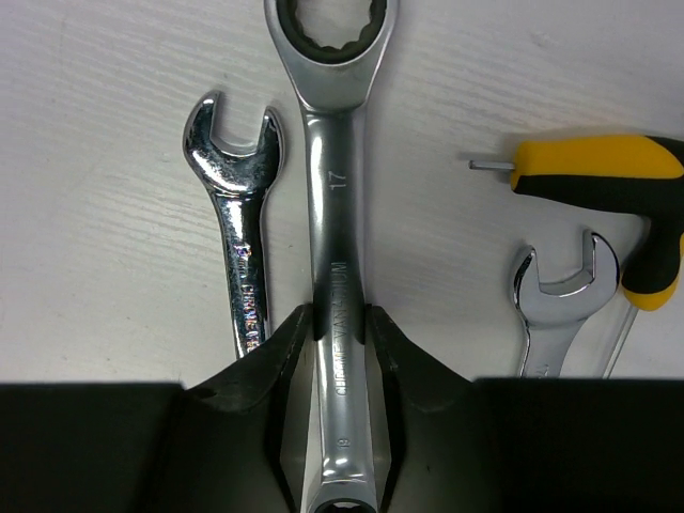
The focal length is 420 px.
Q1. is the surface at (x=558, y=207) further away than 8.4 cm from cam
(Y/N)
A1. Y

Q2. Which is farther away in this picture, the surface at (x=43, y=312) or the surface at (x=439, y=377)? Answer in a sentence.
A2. Of the surface at (x=43, y=312) and the surface at (x=439, y=377), the one farther from the camera is the surface at (x=43, y=312).

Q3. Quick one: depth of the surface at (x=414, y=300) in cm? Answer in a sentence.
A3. The distance between the lens and the surface at (x=414, y=300) is 14.5 cm.

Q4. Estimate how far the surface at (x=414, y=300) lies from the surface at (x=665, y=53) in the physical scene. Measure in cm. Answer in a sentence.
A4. The distance of the surface at (x=665, y=53) from the surface at (x=414, y=300) is about 9.7 cm.

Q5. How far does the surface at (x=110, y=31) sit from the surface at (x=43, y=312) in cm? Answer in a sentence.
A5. The real-world distance between the surface at (x=43, y=312) and the surface at (x=110, y=31) is approximately 10.2 cm.

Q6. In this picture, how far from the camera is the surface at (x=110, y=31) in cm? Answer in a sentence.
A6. The camera is separated from the surface at (x=110, y=31) by 10.9 cm.

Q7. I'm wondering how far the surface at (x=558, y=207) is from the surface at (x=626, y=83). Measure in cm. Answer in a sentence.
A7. Between the surface at (x=626, y=83) and the surface at (x=558, y=207), the distance is 3.7 cm.

